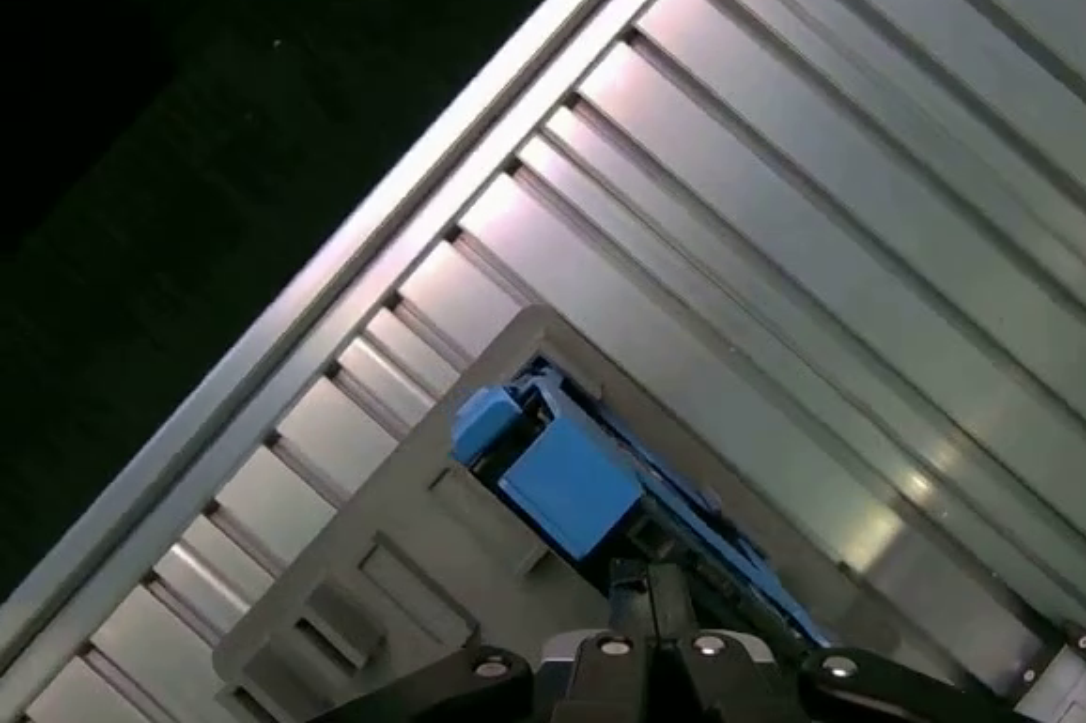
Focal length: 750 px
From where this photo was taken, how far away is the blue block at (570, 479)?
It's 167mm away.
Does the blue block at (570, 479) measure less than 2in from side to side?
Yes
